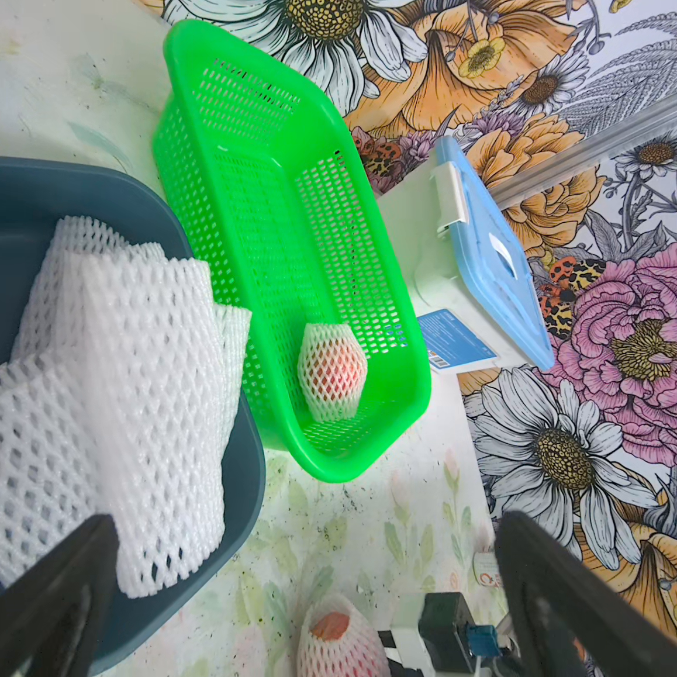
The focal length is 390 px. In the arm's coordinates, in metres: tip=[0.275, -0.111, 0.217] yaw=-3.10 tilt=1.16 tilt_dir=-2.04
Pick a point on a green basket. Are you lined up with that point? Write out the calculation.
Green basket: at (271, 198)
Where the gripper would land if it went straight down: (30, 529)
Offset right in the picture ≈ 0.171 m
Offset up in the picture ≈ 0.342 m
Picture right, in the arm's axes = (cos(yaw), sin(yaw)) = (cos(-3.10), sin(-3.10)) = (-0.999, -0.042)
Picture up, in the arm's axes = (-sin(yaw), cos(yaw)) = (0.042, -0.999)
Move = offset right × picture right + offset up × picture up = 0.171 × (-0.999, -0.042) + 0.342 × (0.042, -0.999) = (-0.156, -0.349) m
Goal = tip + move = (0.275, -0.111) + (-0.156, -0.349) = (0.119, -0.460) m
Distance to move = √((-0.156)² + (-0.349)²) = 0.382 m
Lined up (within 0.02 m)? 0.382 ≥ 0.02, so no
